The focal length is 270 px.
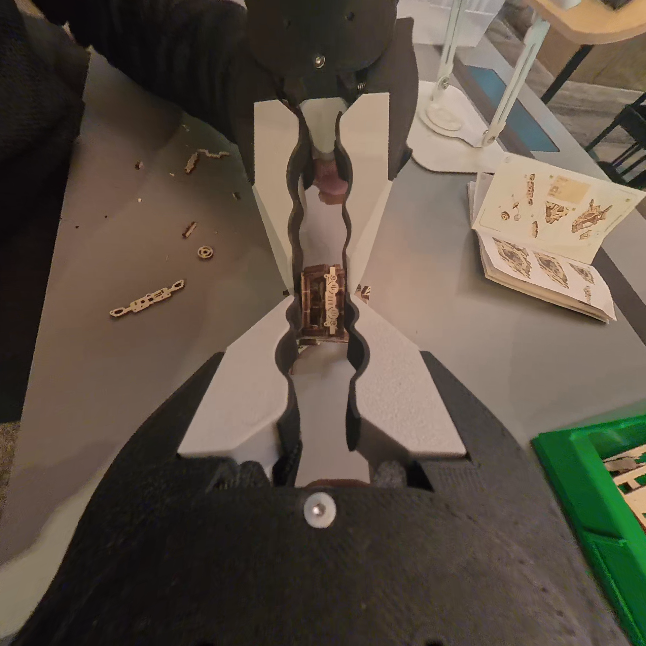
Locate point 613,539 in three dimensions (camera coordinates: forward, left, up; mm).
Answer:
(165, -177, -132)

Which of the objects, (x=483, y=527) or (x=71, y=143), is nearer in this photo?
(x=483, y=527)

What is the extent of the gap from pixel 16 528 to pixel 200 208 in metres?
0.260

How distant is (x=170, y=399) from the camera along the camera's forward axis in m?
0.075

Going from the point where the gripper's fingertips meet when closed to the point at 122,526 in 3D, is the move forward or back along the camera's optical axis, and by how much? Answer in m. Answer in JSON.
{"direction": "back", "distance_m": 0.102}

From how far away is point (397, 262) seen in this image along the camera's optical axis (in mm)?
287

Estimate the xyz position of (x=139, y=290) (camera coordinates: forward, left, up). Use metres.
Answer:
(0.221, 0.150, 0.026)

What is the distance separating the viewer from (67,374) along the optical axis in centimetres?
18.5

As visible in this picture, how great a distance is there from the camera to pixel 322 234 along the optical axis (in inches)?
11.19

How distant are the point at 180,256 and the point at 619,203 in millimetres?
481

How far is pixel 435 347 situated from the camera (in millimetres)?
252

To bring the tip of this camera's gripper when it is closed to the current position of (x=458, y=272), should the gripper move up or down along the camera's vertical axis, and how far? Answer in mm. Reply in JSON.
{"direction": "up", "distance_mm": 41}

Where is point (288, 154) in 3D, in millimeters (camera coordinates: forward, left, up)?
(142, 18, 88)

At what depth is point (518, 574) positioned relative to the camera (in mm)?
42

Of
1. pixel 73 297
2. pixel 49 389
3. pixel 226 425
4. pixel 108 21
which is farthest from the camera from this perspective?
pixel 108 21

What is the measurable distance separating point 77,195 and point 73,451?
221 mm

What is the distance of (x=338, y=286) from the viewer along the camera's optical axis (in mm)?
133

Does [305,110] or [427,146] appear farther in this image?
[427,146]

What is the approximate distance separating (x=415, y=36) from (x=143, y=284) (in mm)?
695

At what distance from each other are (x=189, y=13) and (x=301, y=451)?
36.5 cm

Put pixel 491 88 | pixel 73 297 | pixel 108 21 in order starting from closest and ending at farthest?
pixel 73 297, pixel 108 21, pixel 491 88

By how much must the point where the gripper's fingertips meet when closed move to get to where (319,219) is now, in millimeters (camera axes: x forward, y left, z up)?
(139, 5, 96)

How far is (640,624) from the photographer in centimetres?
16.0

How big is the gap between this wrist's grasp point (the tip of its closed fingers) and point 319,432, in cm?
10.8

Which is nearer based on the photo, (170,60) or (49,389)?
(49,389)

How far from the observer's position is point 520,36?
259.3 cm

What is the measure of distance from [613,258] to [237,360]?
0.508 meters
